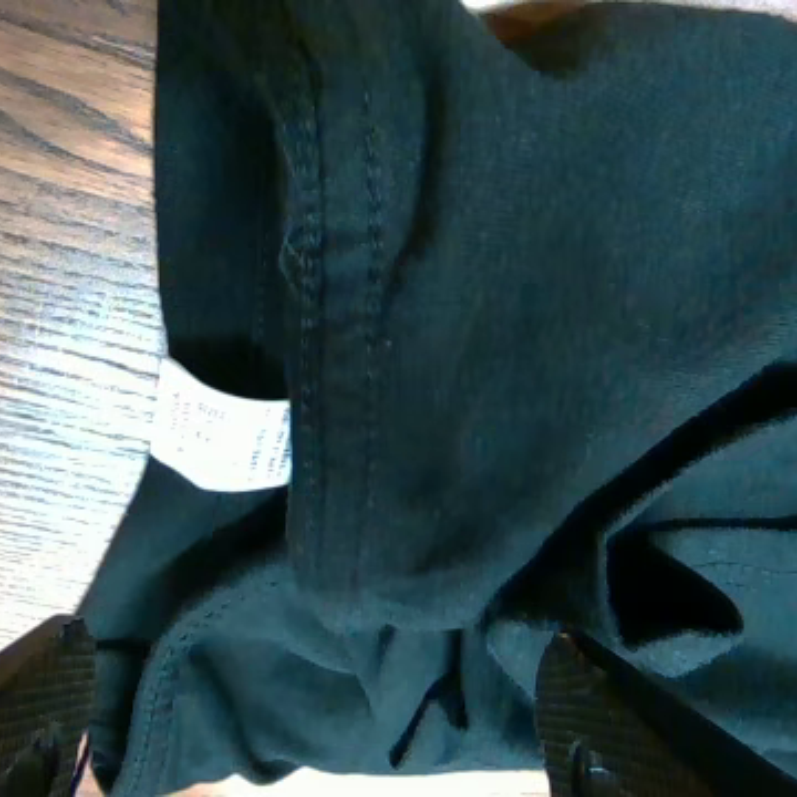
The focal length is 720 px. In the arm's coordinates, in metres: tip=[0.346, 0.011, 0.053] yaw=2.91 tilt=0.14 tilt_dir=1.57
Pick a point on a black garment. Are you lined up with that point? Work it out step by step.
Black garment: pixel (607, 268)
Going straight down, the gripper lands at: (311, 517)
Offset right in the picture ≈ 0.046 m
Offset up in the picture ≈ 0.036 m
Picture right, in the arm's axes = (cos(yaw), sin(yaw)) = (cos(2.91), sin(2.91)) = (-0.973, 0.230)
Picture up, in the arm's axes = (-sin(yaw), cos(yaw)) = (-0.230, -0.973)
Move = offset right · picture right + offset up · picture up = 0.046 · (-0.973, 0.230) + 0.036 · (-0.230, -0.973) = (-0.053, -0.024) m
Target = tip + move = (0.346, 0.011) + (-0.053, -0.024) = (0.293, -0.013) m
Distance to move = √((-0.053)² + (-0.024)²) = 0.058 m
Lined up (within 0.02 m)? 0.058 ≥ 0.02, so no
